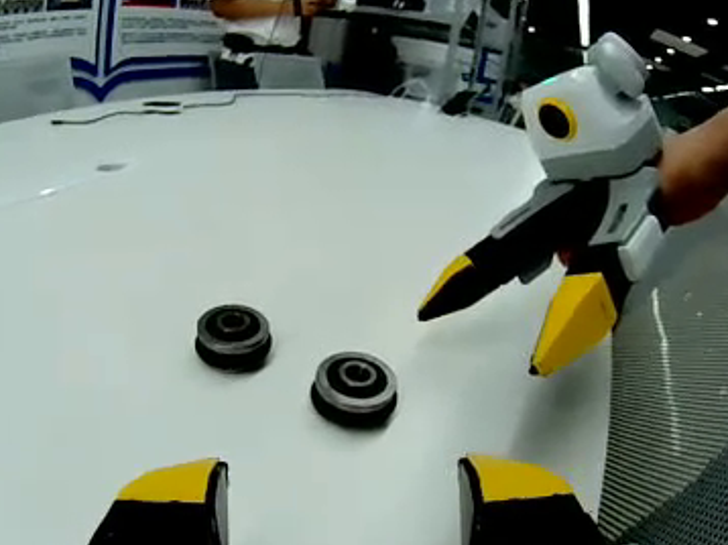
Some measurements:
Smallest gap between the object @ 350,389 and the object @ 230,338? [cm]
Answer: 3.5
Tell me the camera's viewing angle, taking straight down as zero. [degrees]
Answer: 62
